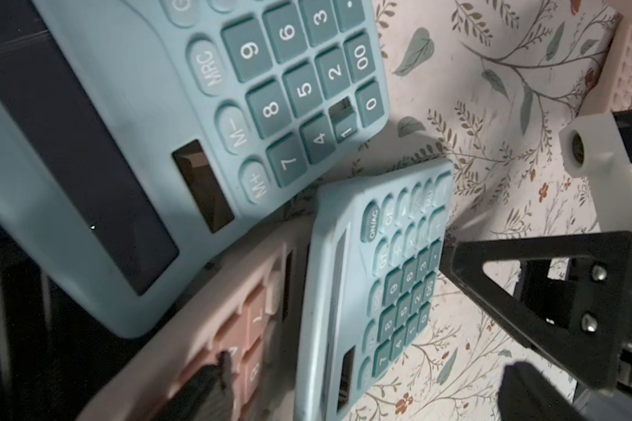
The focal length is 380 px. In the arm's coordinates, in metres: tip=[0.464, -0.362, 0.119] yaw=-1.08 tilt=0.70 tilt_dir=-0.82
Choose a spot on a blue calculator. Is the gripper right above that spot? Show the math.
Blue calculator: pixel (381, 219)
Spot straight below the gripper: (269, 287)
Error right in the image ~ 0.060 m
Error up in the image ~ 0.003 m
Image right, in the arm's axes = (cos(yaw), sin(yaw)) = (cos(-1.08), sin(-1.08)) = (0.471, -0.882)
Image up, in the arm's axes = (-sin(yaw), cos(yaw)) = (0.882, 0.471)
Move = error right * image right + error up * image up = 0.060 * (0.471, -0.882) + 0.003 * (0.882, 0.471) = (0.031, -0.052) m
Target = tip + move = (0.464, -0.362) + (0.031, -0.052) = (0.495, -0.414) m
Distance to move = sqrt(0.031**2 + (-0.052)**2) = 0.061 m
Lined up (within 0.02 m)? 0.061 >= 0.02, so no
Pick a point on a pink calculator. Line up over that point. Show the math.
Pink calculator: pixel (242, 316)
Spot straight below the gripper: (269, 287)
Error right in the image ~ -0.015 m
Error up in the image ~ 0.002 m
Image right, in the arm's axes = (cos(yaw), sin(yaw)) = (cos(-1.08), sin(-1.08)) = (0.471, -0.882)
Image up, in the arm's axes = (-sin(yaw), cos(yaw)) = (0.882, 0.471)
Move = error right * image right + error up * image up = -0.015 * (0.471, -0.882) + 0.002 * (0.882, 0.471) = (-0.005, 0.014) m
Target = tip + move = (0.464, -0.362) + (-0.005, 0.014) = (0.459, -0.348) m
Distance to move = sqrt((-0.005)**2 + 0.014**2) = 0.015 m
Lined up already (within 0.02 m)? 0.015 < 0.02, so yes
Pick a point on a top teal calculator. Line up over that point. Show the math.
Top teal calculator: pixel (105, 3)
Spot straight below the gripper: (269, 287)
Error right in the image ~ -0.031 m
Error up in the image ~ 0.086 m
Image right, in the arm's axes = (cos(yaw), sin(yaw)) = (cos(-1.08), sin(-1.08)) = (0.471, -0.882)
Image up, in the arm's axes = (-sin(yaw), cos(yaw)) = (0.882, 0.471)
Move = error right * image right + error up * image up = -0.031 * (0.471, -0.882) + 0.086 * (0.882, 0.471) = (0.061, 0.068) m
Target = tip + move = (0.464, -0.362) + (0.061, 0.068) = (0.525, -0.294) m
Distance to move = sqrt(0.061**2 + 0.068**2) = 0.091 m
Lined up already (within 0.02 m)? 0.091 >= 0.02, so no
